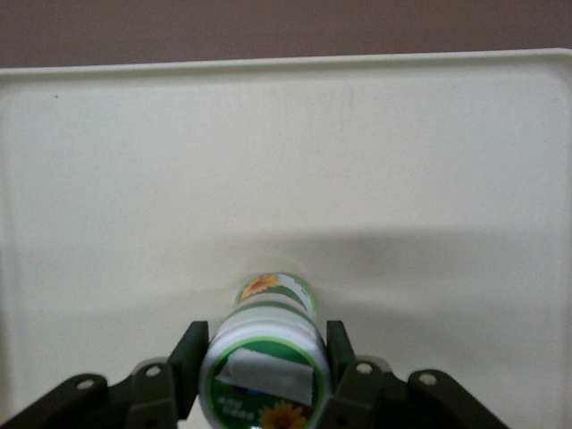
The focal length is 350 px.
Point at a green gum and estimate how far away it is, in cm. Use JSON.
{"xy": [265, 380], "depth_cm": 13.1}
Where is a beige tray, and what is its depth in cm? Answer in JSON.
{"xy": [134, 161], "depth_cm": 21.4}
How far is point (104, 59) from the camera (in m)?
0.210
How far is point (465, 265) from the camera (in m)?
0.217
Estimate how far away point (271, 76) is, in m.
0.209
